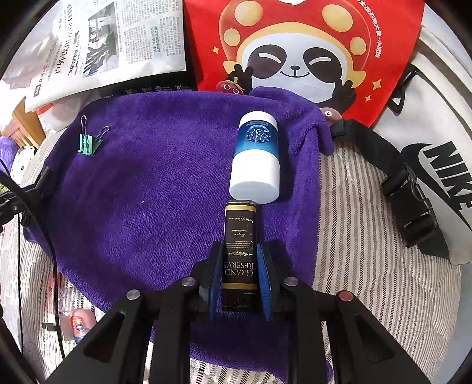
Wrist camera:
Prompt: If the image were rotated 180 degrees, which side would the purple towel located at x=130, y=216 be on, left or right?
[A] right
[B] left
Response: [A] right

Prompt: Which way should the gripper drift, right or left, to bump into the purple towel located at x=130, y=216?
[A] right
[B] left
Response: [B] left

